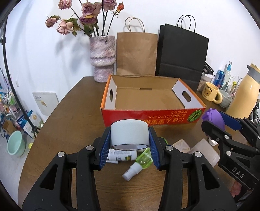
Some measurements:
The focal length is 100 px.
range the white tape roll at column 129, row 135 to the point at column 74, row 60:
0.633m
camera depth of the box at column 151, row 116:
0.252m
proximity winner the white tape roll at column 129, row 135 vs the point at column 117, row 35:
the white tape roll at column 129, row 135
